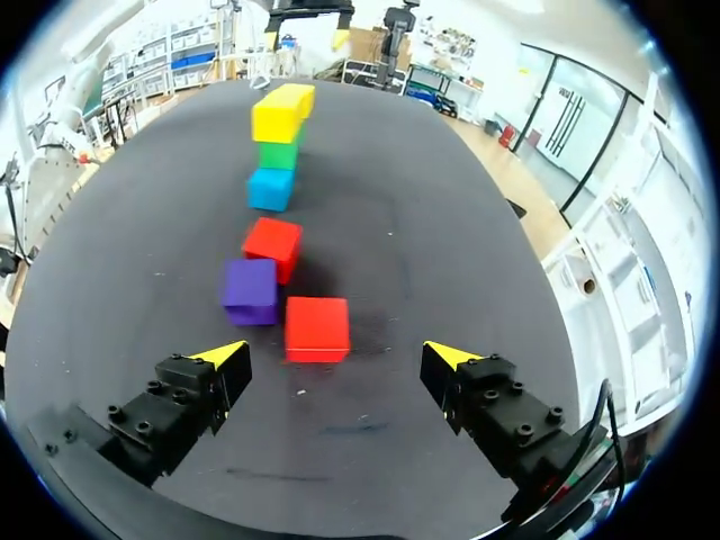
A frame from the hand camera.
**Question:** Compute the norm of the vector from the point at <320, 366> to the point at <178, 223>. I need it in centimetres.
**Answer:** 17.3 centimetres

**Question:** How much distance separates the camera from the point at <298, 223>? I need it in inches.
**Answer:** 7.8 inches

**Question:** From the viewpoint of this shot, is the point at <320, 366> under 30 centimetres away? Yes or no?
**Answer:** yes

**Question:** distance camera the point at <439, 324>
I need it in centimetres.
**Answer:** 16.3 centimetres

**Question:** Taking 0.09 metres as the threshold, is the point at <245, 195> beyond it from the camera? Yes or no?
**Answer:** yes

